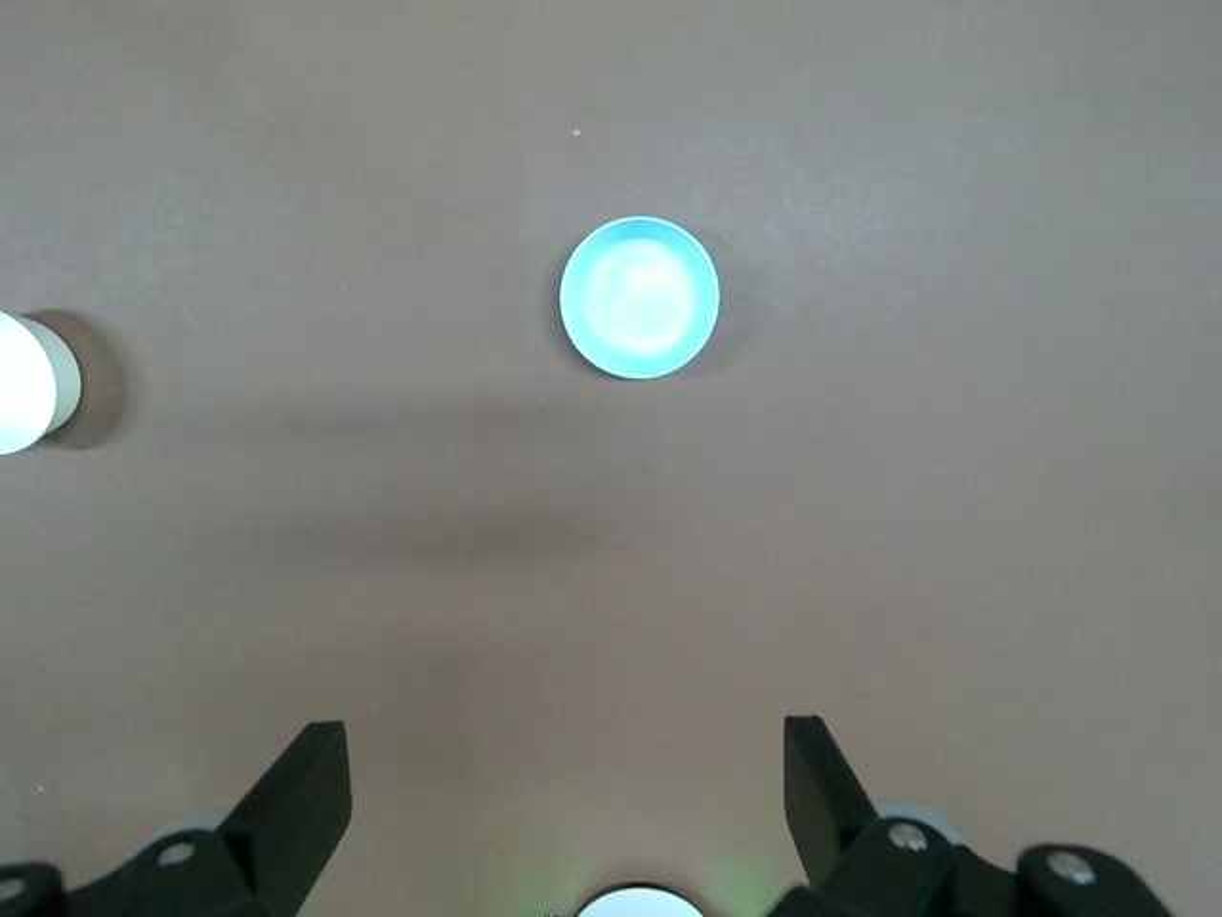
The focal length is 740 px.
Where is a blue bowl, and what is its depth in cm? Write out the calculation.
Location: (640, 298)
Opposite edges: (582, 242), (696, 355)
Apparent span = sqrt((696 - 582)^2 + (355 - 242)^2) = 161 px
Physical span ≈ 12.4 cm
Depth = focal length * physical span / apparent span = 740 * 12.4 / 161 = 57.0 cm
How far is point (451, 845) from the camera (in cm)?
71.8
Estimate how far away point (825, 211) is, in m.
0.58
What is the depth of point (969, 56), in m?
0.55
